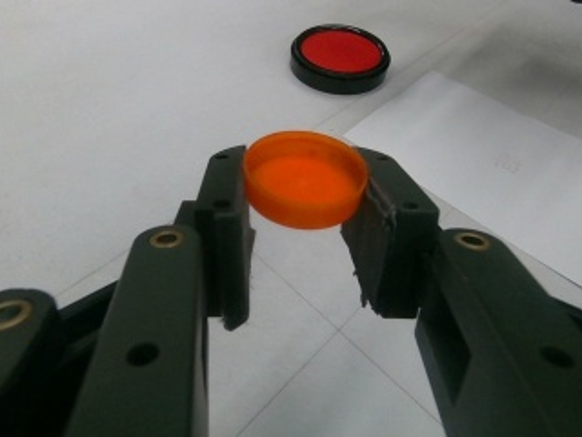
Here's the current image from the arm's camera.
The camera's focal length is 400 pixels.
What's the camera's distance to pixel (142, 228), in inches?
approximately 7.4 in
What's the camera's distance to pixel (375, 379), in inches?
approximately 6.1 in
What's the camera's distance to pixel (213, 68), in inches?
approximately 10.7 in
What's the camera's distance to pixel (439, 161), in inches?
approximately 9.2 in
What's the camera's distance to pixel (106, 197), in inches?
approximately 7.7 in
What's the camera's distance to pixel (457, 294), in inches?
approximately 2.6 in
